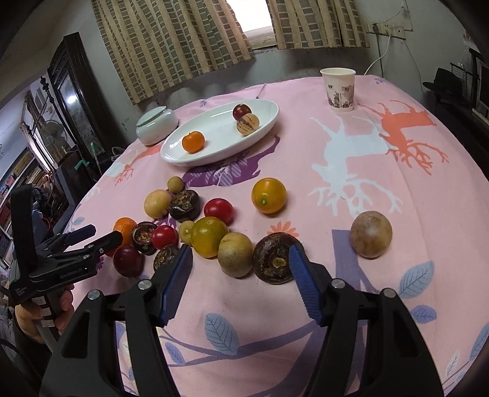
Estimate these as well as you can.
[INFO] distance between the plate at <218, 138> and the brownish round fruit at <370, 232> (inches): 13
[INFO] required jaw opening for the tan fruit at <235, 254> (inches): 1
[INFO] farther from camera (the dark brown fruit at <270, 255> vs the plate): plate
